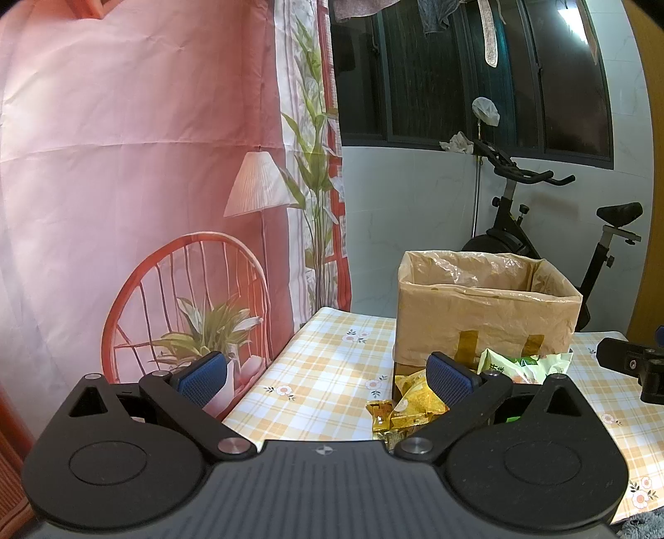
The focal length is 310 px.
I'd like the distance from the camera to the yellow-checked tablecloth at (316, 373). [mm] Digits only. 595
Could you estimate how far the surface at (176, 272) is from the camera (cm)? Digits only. 41.1
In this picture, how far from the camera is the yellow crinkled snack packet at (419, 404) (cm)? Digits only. 34.7
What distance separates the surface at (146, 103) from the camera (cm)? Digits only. 30.9
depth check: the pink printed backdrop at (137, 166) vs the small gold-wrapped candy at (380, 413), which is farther small gold-wrapped candy
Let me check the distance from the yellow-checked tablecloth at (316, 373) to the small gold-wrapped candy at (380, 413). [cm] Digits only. 17.0
